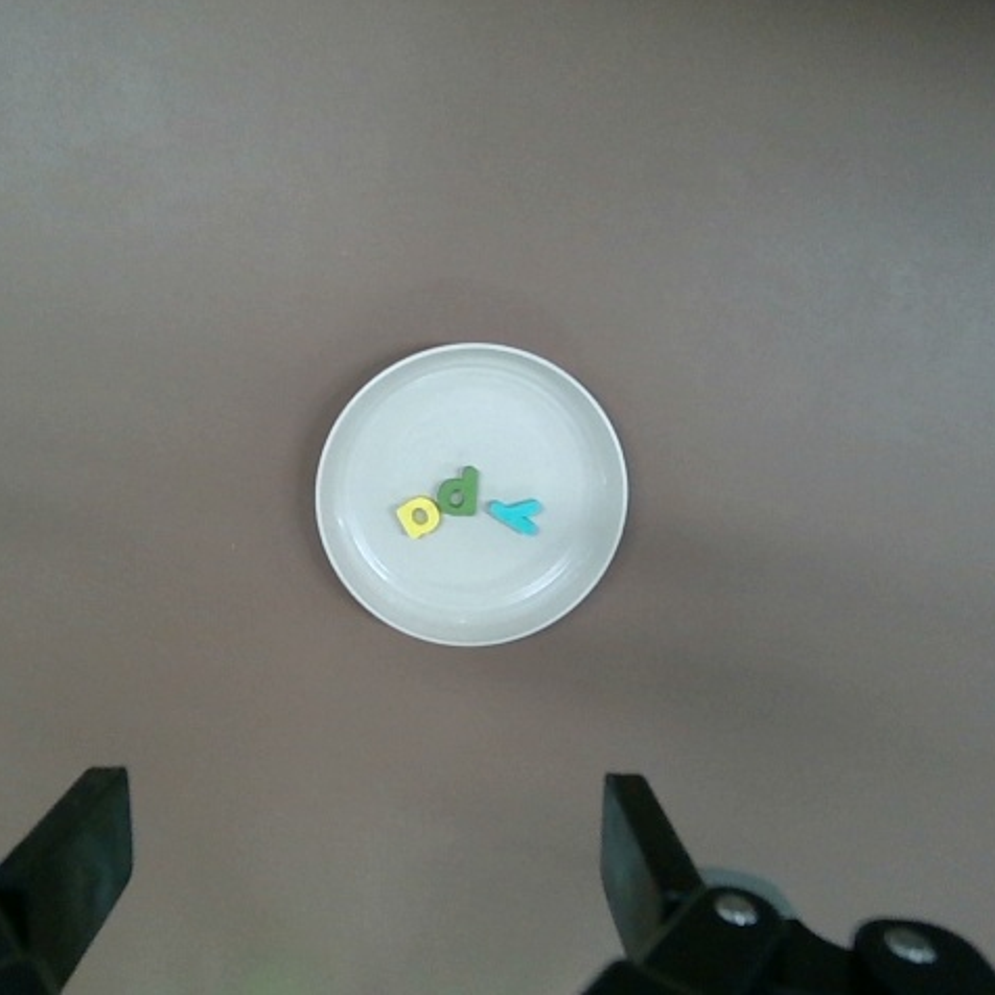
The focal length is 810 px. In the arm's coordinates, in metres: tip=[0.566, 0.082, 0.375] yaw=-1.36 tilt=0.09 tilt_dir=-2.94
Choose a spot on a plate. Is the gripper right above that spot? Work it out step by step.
Plate: pixel (490, 408)
Going straight down, the gripper lands at: (405, 468)
Gap right in the image ≈ 0.055 m
Gap up in the image ≈ 0.039 m
Image right, in the arm's axes = (cos(yaw), sin(yaw)) = (cos(-1.36), sin(-1.36)) = (0.209, -0.978)
Image up, in the arm's axes = (-sin(yaw), cos(yaw)) = (0.978, 0.209)
Move = gap right * image right + gap up * image up = 0.055 * (0.209, -0.978) + 0.039 * (0.978, 0.209) = (0.050, -0.046) m
Target = tip + move = (0.566, 0.082) + (0.050, -0.046) = (0.616, 0.036) m
Distance to move = sqrt(0.050^2 + (-0.046)^2) = 0.068 m
Lined up (within 0.02 m)? 0.068 >= 0.02, so no
